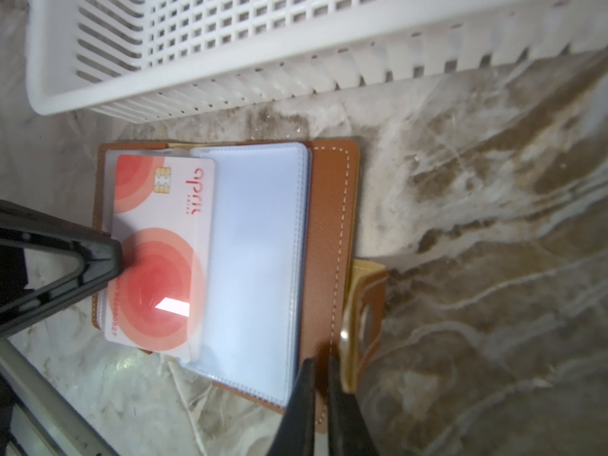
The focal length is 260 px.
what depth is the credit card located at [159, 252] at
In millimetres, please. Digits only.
123
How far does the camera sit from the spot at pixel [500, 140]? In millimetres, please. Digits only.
76
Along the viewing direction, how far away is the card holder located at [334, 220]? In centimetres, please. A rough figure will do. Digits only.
9
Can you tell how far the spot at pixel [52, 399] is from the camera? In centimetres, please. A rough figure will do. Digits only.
19
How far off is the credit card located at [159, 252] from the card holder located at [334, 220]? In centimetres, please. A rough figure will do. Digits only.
8
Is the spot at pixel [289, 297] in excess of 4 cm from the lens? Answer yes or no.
Yes
